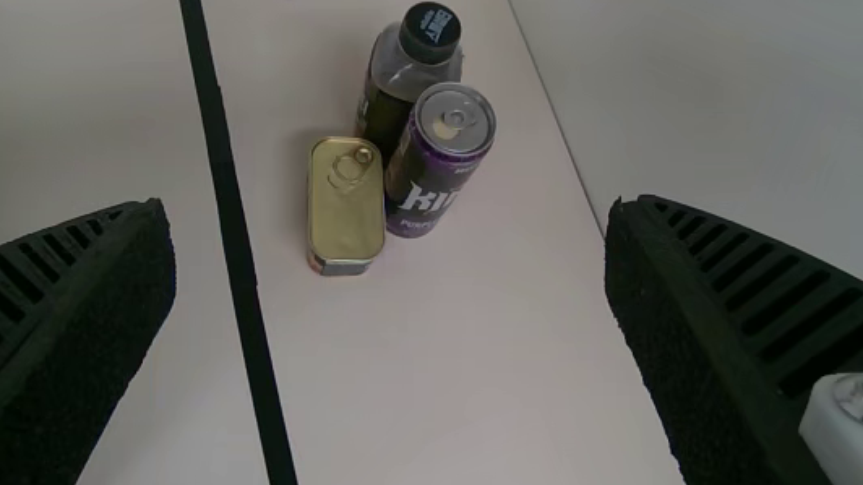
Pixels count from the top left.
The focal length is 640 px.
distance from the can at (451, 130) to the bottle at (414, 54) is roughly 60 mm
To fit around the can at (451, 130), the fingers should spread 51 mm.
As far as I can tell, the bottle is 425 mm from the camera.
The camera is separated from the can at (451, 130) by 408 mm.
